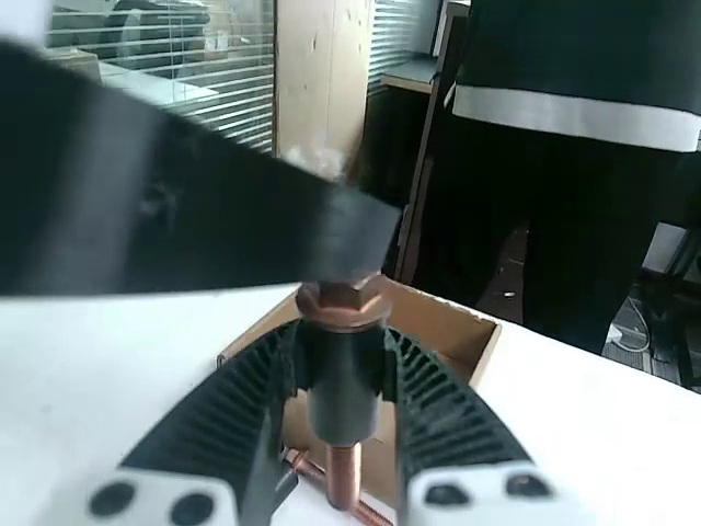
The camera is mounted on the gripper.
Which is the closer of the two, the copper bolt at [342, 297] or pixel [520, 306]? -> The copper bolt at [342, 297].
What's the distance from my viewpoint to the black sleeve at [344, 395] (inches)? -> 5.1 inches.
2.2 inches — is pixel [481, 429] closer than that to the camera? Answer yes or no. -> No.
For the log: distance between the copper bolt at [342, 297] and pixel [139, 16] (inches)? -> 35.2 inches.
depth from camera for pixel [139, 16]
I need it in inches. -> 32.4 inches.
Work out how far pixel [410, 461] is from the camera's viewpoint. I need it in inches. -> 3.3 inches.
